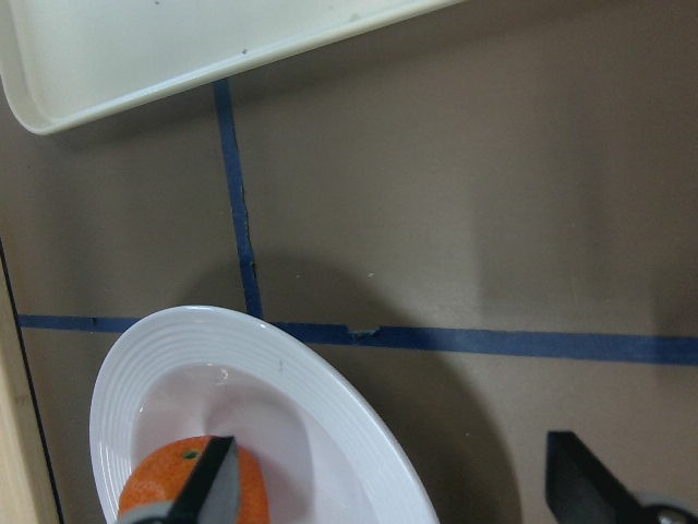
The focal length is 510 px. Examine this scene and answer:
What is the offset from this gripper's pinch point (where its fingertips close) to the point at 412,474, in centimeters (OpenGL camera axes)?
(1.1, -2.1, -2.8)

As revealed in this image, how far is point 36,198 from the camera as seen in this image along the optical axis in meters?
0.335

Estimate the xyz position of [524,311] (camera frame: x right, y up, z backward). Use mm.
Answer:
(65, -19, -190)

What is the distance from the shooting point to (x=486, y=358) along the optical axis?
200mm

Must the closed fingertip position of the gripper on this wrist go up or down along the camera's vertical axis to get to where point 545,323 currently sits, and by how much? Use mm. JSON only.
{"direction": "up", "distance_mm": 35}

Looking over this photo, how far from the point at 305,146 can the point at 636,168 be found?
0.424 feet

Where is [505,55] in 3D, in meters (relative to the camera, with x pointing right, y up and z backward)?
(0.054, 0.072, -0.177)

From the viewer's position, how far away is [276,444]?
0.843ft

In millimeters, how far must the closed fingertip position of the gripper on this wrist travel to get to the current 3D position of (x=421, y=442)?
68

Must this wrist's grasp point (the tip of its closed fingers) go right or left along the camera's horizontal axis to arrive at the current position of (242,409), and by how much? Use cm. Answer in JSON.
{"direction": "left", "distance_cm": 6.8}

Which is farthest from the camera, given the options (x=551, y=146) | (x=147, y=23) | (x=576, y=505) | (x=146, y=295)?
(x=146, y=295)

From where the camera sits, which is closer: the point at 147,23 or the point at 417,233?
the point at 417,233

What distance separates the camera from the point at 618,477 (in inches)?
7.21

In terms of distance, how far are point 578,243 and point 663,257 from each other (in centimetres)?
2.6

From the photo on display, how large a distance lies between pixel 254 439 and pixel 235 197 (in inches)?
4.93

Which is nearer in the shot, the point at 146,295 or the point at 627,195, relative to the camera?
the point at 627,195

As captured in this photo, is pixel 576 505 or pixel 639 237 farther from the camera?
pixel 639 237

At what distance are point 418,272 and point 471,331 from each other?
0.104 ft

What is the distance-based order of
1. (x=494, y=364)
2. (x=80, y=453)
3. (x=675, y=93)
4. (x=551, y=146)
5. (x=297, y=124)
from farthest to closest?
(x=80, y=453), (x=297, y=124), (x=494, y=364), (x=551, y=146), (x=675, y=93)

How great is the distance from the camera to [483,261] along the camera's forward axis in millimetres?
194

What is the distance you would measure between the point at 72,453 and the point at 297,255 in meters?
0.269

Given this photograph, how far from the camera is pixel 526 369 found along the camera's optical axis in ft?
0.634

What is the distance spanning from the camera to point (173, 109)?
0.259 metres

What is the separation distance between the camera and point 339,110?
0.213 metres

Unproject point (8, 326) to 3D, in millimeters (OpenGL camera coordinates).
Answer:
(-256, -48, -376)

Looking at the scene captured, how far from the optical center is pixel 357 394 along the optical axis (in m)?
0.194

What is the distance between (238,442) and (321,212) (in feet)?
0.446
